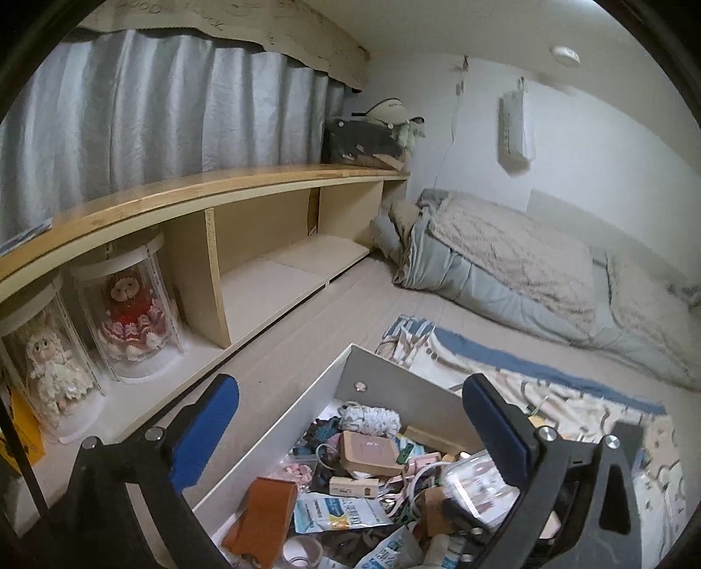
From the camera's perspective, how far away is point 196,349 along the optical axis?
0.42m

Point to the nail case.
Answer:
(476, 490)

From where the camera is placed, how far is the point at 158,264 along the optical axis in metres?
0.32

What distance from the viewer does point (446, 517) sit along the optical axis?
0.498 feet

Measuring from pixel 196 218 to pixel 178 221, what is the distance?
0.05 metres

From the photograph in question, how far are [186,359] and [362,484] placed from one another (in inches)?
13.59

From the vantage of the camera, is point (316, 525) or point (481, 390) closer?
point (481, 390)

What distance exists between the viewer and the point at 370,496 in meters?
0.24

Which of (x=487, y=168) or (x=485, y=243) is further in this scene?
(x=487, y=168)

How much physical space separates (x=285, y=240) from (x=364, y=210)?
0.980 feet

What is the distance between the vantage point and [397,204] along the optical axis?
899 mm

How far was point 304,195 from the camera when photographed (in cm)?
90.5

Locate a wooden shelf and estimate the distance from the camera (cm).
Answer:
(262, 227), 76.7 cm

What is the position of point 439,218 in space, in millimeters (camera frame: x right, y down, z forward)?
(287, -258, 785)

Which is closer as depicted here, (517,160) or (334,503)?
(334,503)

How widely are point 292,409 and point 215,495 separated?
11.5 cm

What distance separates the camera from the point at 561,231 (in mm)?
812

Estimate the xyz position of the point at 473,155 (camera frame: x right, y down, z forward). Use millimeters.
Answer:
(537, -622, 941)

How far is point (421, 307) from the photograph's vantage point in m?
0.72

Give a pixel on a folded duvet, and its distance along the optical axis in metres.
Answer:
(504, 263), 0.719 metres
